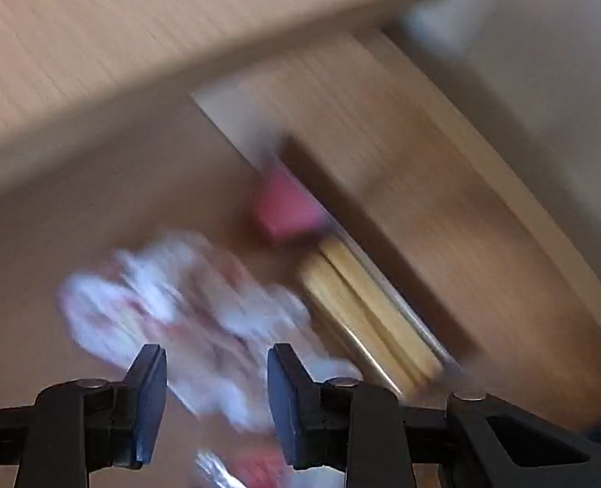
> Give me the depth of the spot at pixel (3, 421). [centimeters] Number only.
8.2
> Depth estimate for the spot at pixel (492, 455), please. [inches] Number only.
3.0
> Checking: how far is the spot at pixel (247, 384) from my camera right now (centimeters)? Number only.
22.1
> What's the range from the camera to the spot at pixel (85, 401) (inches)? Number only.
3.6
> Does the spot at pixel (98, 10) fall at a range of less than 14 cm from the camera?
yes
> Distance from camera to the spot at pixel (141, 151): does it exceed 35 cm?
no
